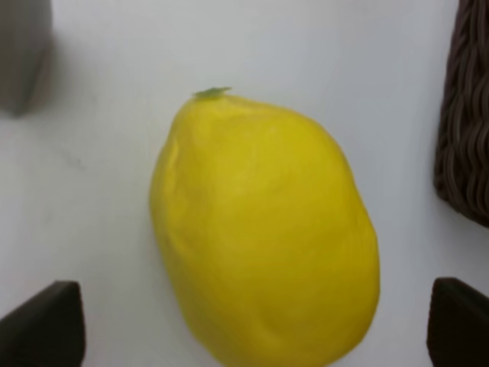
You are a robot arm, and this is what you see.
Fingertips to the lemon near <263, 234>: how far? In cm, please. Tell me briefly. The distance separating the lemon near <263, 234> from the fingertips is 1.9 cm.
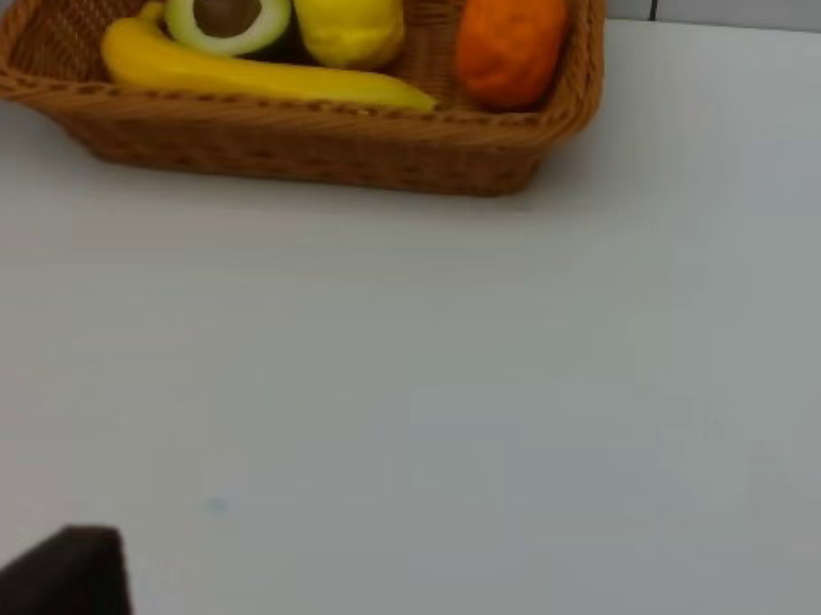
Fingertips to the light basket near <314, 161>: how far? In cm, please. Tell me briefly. The distance separating the light basket near <314, 161> from the fingertips is 44.0 cm.
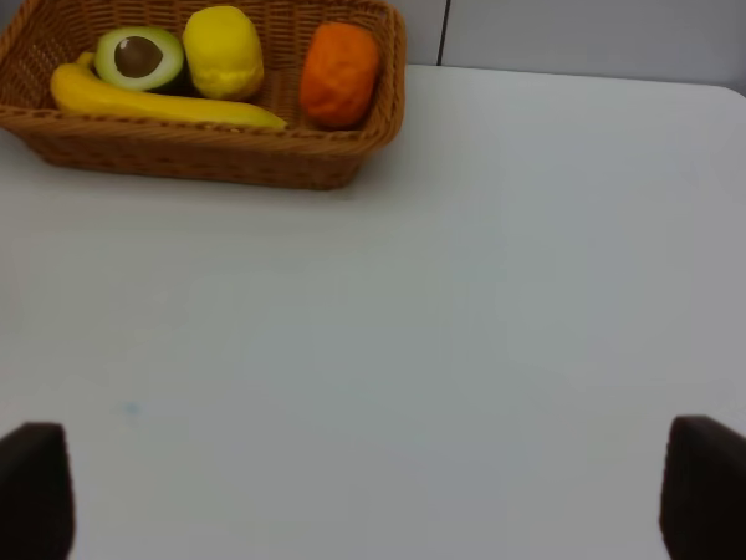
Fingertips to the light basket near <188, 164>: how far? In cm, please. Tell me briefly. The distance separating the light basket near <188, 164> from the fingertips is 44.4 cm.
